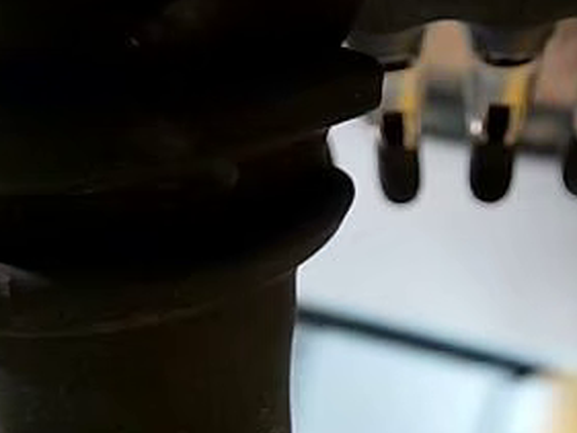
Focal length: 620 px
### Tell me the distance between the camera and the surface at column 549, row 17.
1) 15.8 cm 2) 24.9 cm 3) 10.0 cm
3) 10.0 cm

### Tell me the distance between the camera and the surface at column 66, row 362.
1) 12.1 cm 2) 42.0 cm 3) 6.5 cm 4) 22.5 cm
3) 6.5 cm

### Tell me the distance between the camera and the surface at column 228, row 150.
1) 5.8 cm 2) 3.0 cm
1) 5.8 cm

